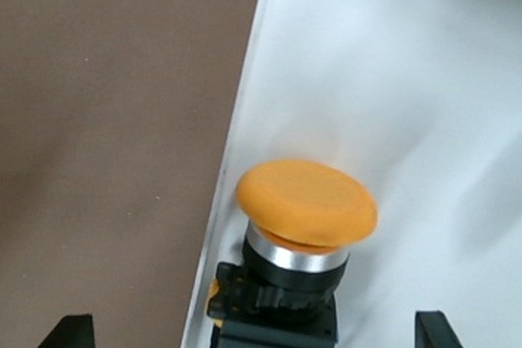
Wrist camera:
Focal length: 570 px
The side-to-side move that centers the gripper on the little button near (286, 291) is 0.9 cm to the right.
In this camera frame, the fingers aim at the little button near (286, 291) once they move up.
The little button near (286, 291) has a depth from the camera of 15.2 cm.
